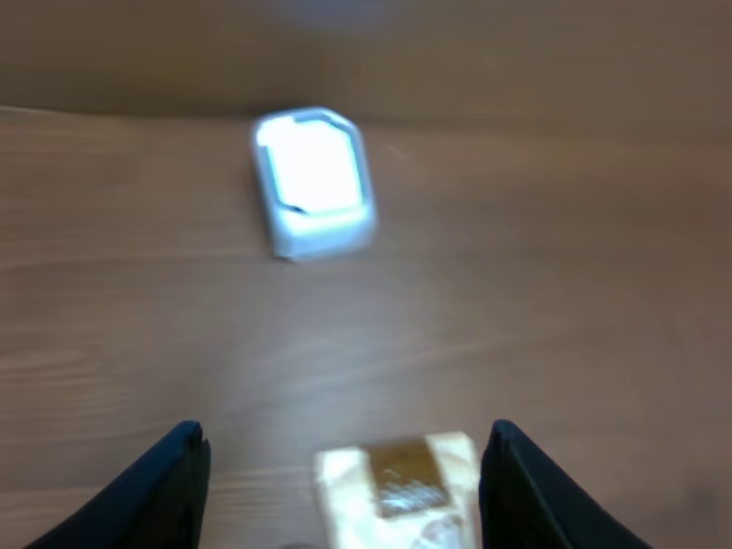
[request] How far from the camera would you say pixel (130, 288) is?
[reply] ~47.1 cm
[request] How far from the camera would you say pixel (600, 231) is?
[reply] ~62.3 cm
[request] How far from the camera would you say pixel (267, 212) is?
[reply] ~53.0 cm
